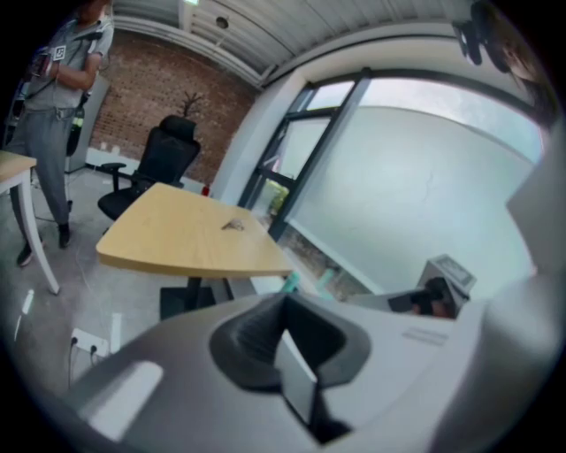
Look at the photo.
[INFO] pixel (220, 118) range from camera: 1.95 m
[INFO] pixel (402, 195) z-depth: 0.63 m
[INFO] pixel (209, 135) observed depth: 2.02 m
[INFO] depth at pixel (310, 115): 1.22 m
